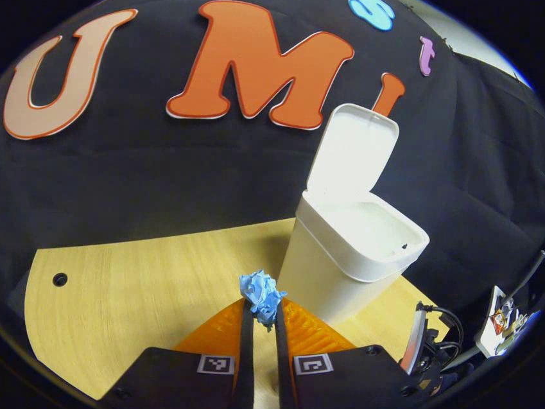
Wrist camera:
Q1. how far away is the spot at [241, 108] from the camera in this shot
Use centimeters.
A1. I'd estimate 36.1 centimeters.

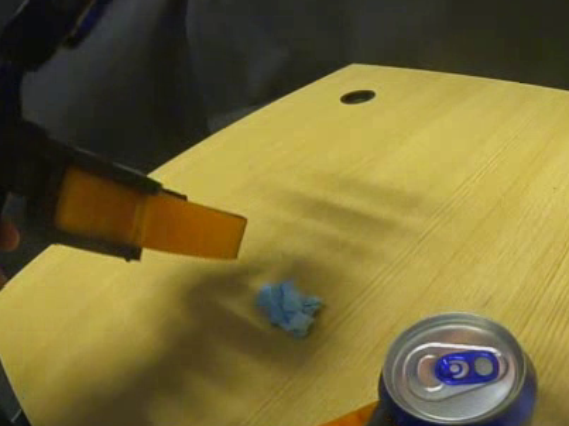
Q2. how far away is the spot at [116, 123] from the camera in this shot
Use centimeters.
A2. I'd estimate 100.4 centimeters.

